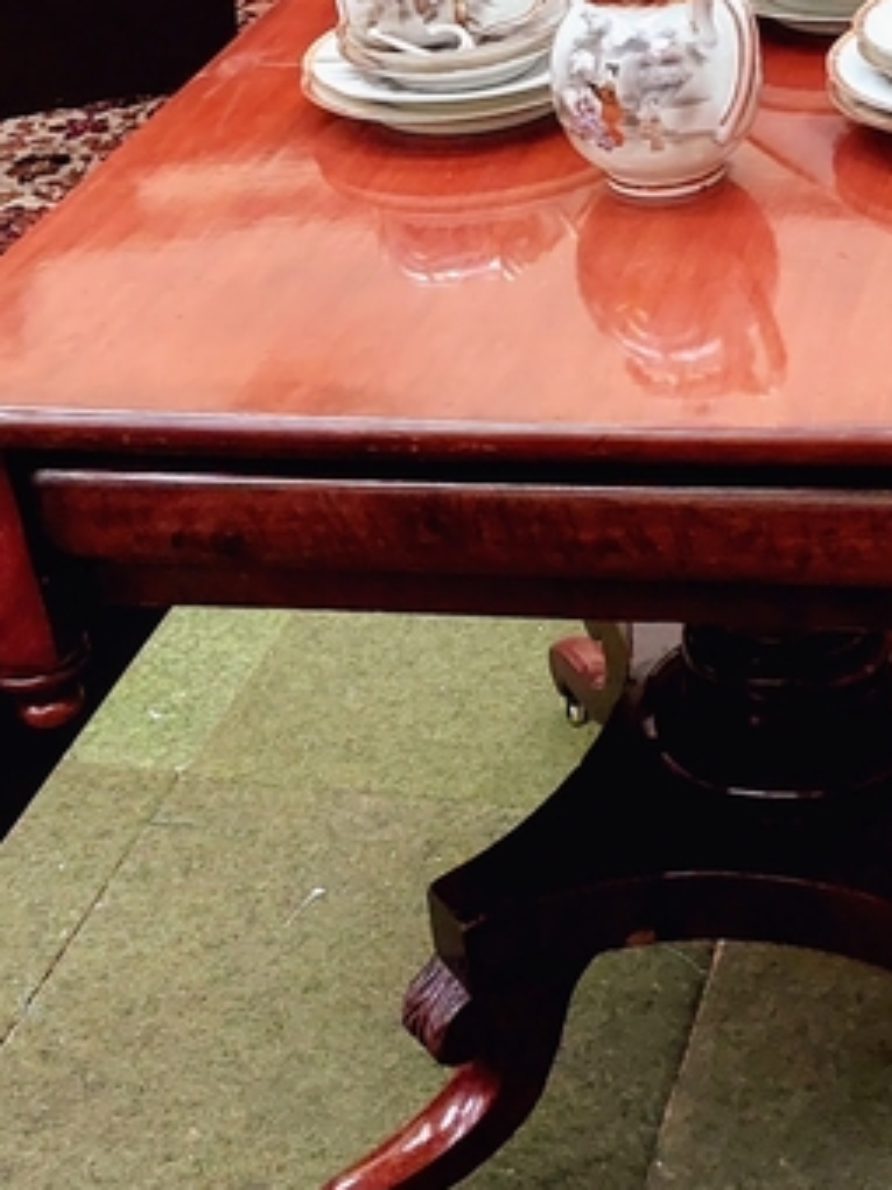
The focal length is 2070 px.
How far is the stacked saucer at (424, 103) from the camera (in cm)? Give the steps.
Opposite edges: (300, 76), (552, 97)
Physical span ≈ 13.2 cm
Span in pixels = √((552 − 300)² + (97 − 76)²) = 253 px
Distance = focal length × physical span / span in pixels = 2070 × 13.2 / 253 = 108.0 cm
